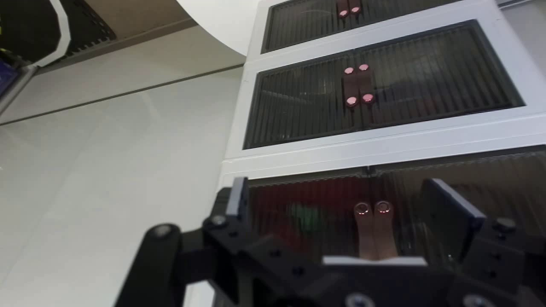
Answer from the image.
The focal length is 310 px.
### Which is closer: the handles at column 375, row 232, the spot at pixel column 56, row 138? Use a full sentence.
For the handles at column 375, row 232 versus the spot at pixel column 56, row 138, closer to the camera is the handles at column 375, row 232.

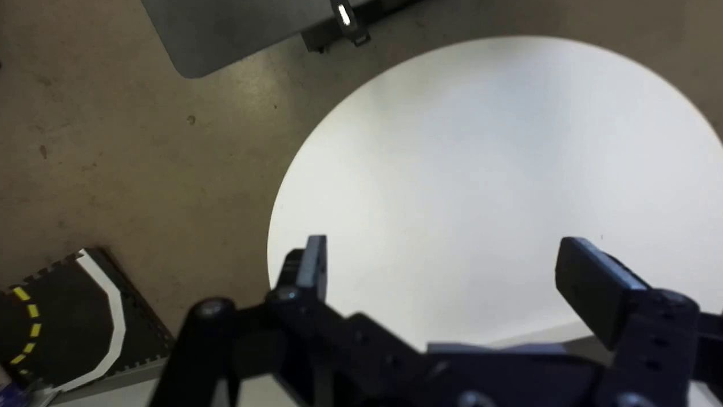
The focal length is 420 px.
### Which is closer: the spot at pixel column 102, row 373, the round white table at column 486, row 169? Use a full sentence.
For the spot at pixel column 102, row 373 versus the round white table at column 486, row 169, closer to the camera is the round white table at column 486, row 169.

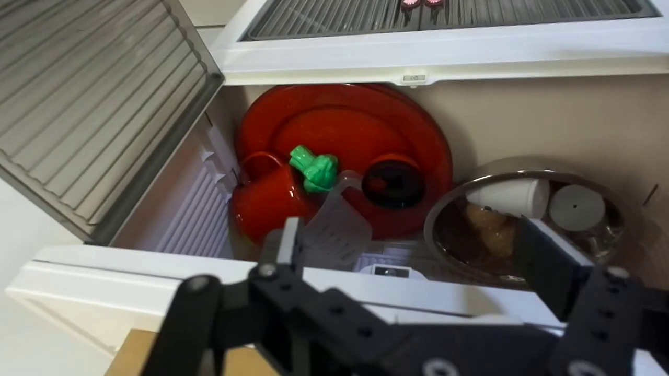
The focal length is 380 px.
### Which is closer: the red plate at column 339, row 126, the spot at pixel column 284, row 235? Use a full sentence.
For the red plate at column 339, row 126 versus the spot at pixel column 284, row 235, closer to the camera is the spot at pixel column 284, row 235.

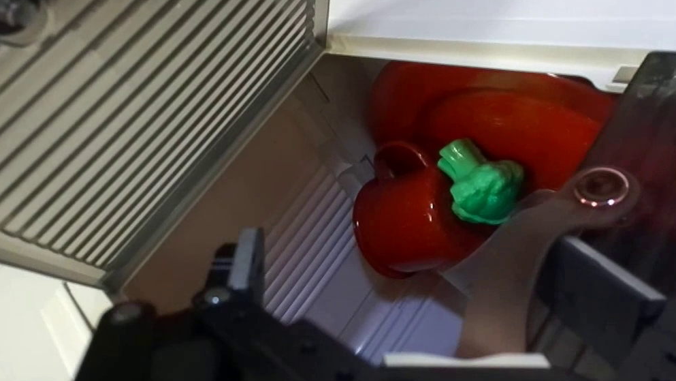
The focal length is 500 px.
### Which is closer: the spot at pixel column 515, row 236, the spot at pixel column 611, row 344? Use a full sentence.
For the spot at pixel column 515, row 236 versus the spot at pixel column 611, row 344, closer to the camera is the spot at pixel column 611, row 344.

